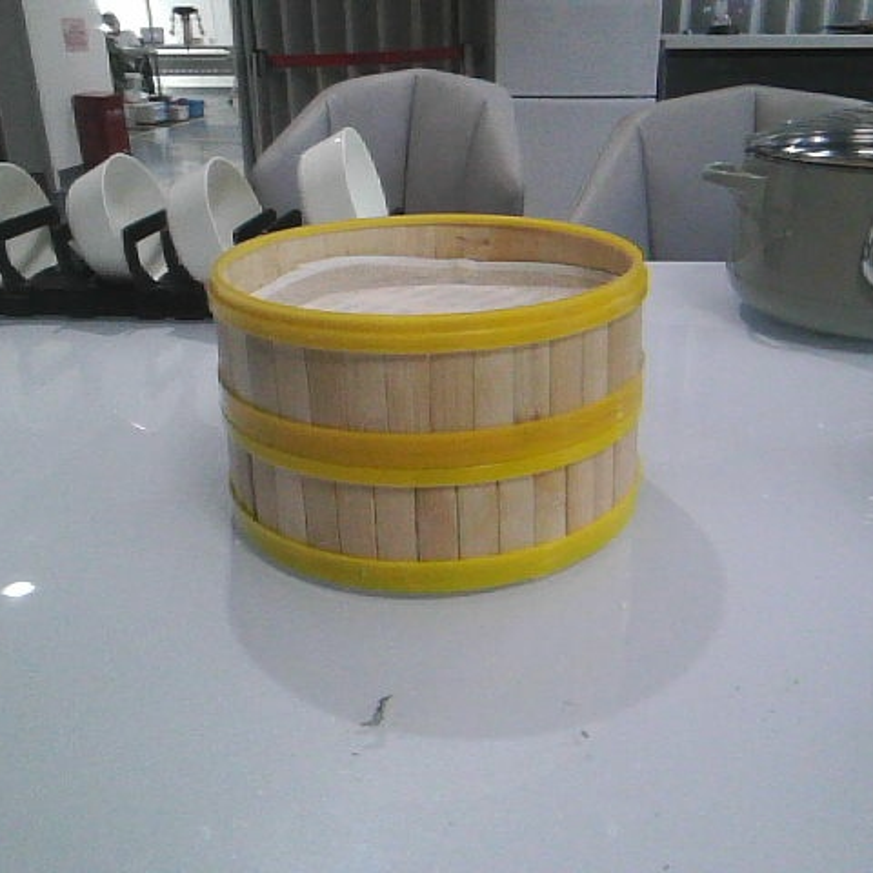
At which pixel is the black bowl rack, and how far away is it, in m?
(31, 273), 0.850 m
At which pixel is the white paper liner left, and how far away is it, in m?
(371, 282), 0.541 m
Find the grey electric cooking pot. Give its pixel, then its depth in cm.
(826, 251), 66.5 cm
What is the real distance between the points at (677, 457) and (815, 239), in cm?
24.9
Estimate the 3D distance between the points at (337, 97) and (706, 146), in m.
0.783
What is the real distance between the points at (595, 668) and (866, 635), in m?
0.118
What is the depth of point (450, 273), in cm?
55.6
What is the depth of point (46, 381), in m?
0.658
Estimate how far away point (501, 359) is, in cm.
36.8
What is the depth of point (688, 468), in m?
0.520
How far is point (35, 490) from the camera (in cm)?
50.1
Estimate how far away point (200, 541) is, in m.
0.453
